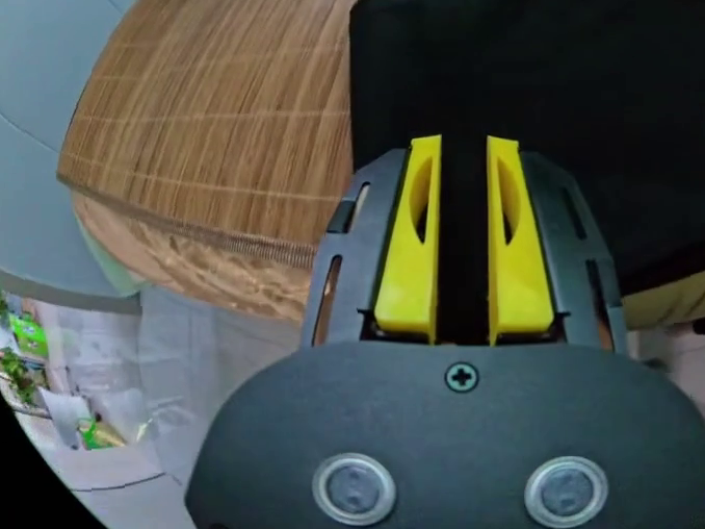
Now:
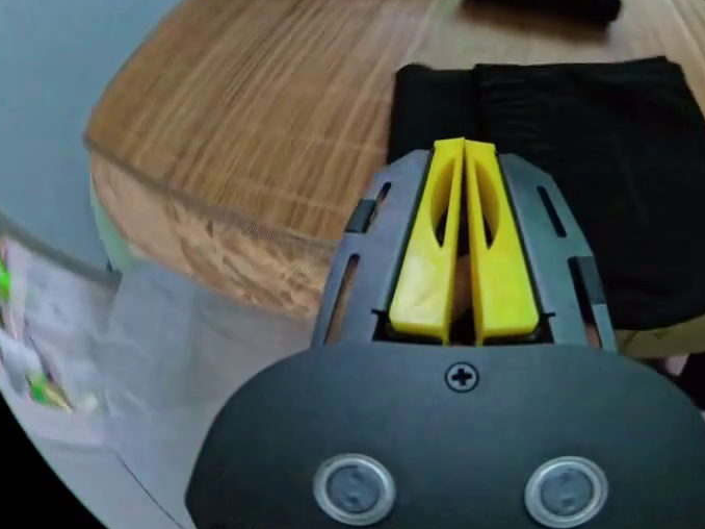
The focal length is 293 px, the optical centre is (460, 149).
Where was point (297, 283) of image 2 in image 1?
[275, 294]
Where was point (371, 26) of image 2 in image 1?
out of view
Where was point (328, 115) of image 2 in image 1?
[278, 82]
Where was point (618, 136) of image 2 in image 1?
[649, 49]
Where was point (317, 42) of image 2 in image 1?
[264, 4]
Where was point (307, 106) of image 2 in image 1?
[255, 78]
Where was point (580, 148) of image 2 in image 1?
[606, 67]
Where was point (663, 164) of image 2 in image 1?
out of view
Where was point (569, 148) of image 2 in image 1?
[592, 68]
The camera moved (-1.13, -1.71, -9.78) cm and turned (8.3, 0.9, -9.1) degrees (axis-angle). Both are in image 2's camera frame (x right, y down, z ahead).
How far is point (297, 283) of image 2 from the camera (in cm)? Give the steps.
Same point in image 1: (275, 294)
Lens distortion: too large to triangulate
Depth ~ 31.2 cm
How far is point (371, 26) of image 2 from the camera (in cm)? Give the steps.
Same point in image 1: out of view, so can't triangulate
Depth ~ 52.7 cm
